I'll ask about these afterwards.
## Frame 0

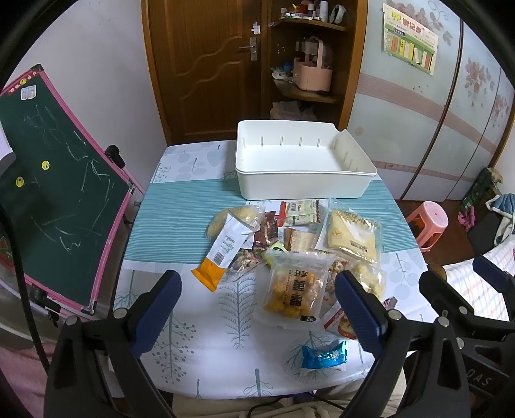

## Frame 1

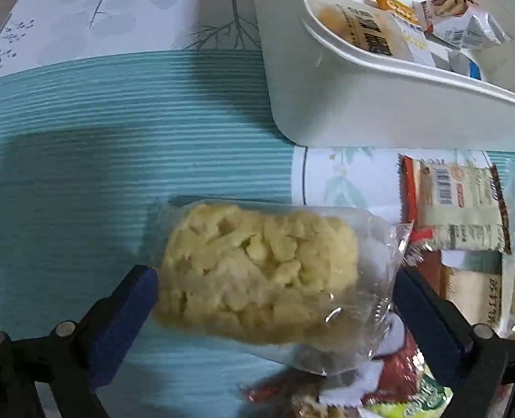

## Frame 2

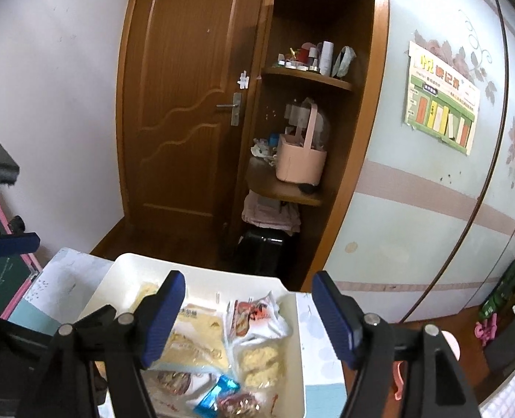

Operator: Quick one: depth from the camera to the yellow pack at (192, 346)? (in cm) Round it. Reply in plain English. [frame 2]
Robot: The camera sees the yellow pack at (192, 346) at a depth of 25 centimeters.
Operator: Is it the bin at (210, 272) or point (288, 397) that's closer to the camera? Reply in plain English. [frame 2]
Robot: In the depth comparison of the bin at (210, 272) and point (288, 397), the closer one is point (288, 397).
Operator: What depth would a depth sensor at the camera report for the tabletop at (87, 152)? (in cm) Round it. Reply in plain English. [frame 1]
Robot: Looking through the camera, the tabletop at (87, 152) is about 14 centimeters away.
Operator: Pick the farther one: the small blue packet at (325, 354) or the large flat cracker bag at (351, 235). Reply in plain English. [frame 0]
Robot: Between the small blue packet at (325, 354) and the large flat cracker bag at (351, 235), the object deeper in the scene is the large flat cracker bag.
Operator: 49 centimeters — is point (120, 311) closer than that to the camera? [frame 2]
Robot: yes
